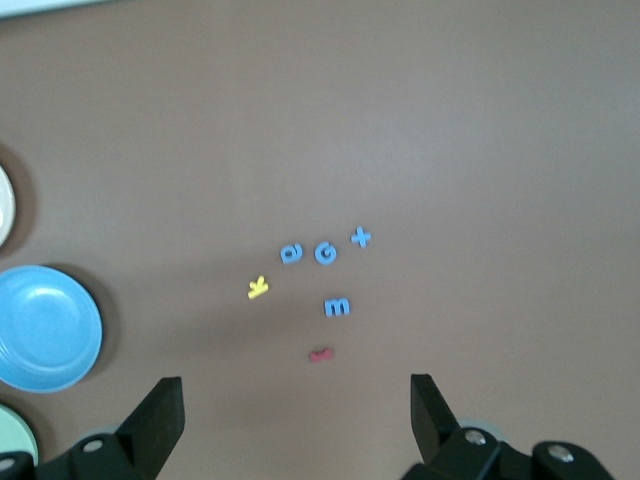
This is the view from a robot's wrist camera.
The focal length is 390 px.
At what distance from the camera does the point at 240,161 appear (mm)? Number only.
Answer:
582
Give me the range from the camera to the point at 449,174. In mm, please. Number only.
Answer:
580
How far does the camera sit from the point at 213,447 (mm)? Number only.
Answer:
628
